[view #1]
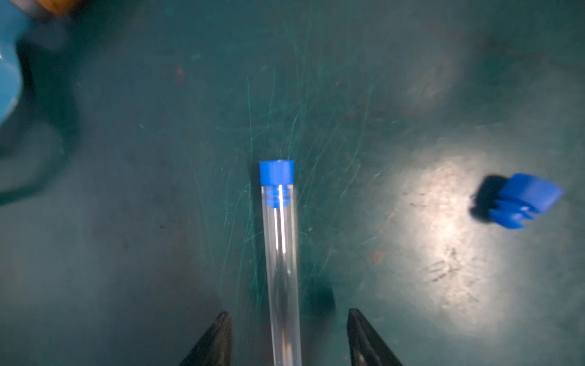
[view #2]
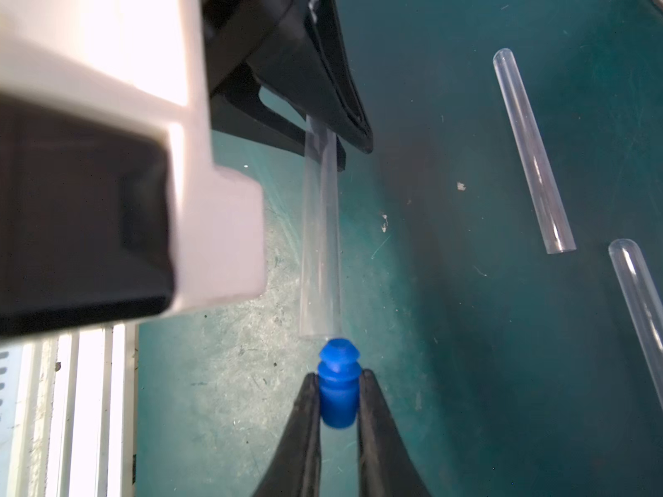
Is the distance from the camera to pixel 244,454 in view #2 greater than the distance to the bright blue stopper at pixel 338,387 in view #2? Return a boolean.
True
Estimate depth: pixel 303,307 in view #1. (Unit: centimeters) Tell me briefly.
Pixel 303,307 in view #1 sits about 11 centimetres away.
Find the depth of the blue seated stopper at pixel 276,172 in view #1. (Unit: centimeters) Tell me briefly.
Looks like 9 centimetres.
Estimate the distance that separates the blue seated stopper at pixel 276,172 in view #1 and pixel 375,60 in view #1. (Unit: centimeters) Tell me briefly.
About 7 centimetres, straight-line.
